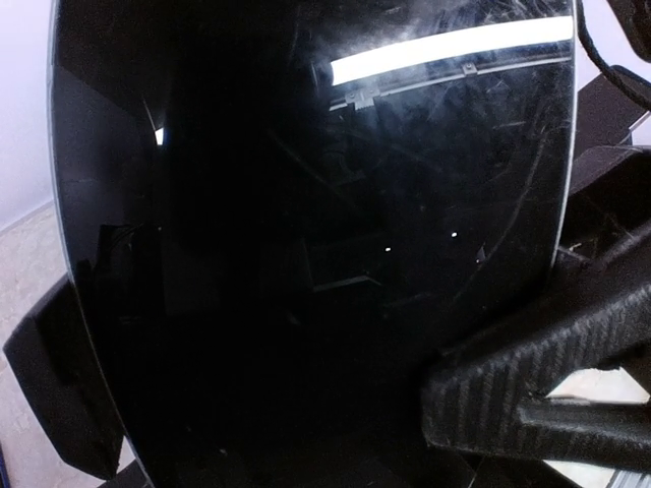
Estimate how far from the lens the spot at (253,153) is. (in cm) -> Around 5.0 centimeters.
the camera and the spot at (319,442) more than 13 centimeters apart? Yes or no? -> no
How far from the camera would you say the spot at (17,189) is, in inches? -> 14.5 inches or so.
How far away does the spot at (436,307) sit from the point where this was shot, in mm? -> Looks like 59 millimeters.
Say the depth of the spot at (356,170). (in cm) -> 5.2 centimeters from the camera.
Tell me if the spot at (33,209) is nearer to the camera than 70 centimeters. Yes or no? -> yes
